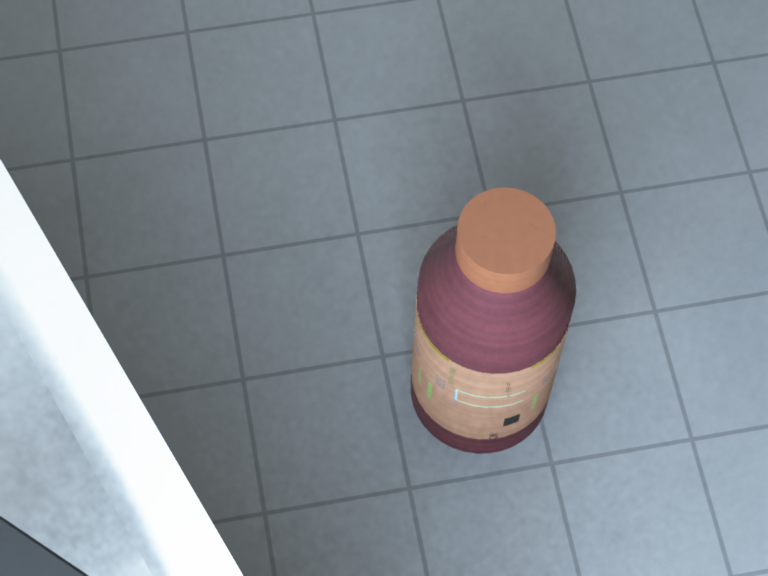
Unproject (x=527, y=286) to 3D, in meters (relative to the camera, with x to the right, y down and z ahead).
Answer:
(0.044, 0.000, 0.501)

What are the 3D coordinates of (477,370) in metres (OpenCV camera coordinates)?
(0.030, 0.027, 0.530)

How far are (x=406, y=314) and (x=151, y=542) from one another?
7.47 inches

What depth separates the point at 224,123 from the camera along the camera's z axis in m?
0.658

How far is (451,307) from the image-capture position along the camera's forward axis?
1.689 feet

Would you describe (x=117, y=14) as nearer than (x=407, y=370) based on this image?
No

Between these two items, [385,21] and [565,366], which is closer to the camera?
[565,366]

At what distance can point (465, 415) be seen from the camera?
56.6 centimetres

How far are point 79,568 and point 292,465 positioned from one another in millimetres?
84

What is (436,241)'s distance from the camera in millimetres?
534

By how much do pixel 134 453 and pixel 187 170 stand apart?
250mm

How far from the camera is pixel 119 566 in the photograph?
1.882 ft

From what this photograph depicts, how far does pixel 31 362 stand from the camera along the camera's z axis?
607 mm

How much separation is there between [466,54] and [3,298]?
222 mm

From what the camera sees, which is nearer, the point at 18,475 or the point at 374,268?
the point at 18,475

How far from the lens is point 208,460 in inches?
23.40

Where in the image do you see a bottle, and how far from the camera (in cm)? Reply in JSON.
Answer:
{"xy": [490, 323], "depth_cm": 51.1}

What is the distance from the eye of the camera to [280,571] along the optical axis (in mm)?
577
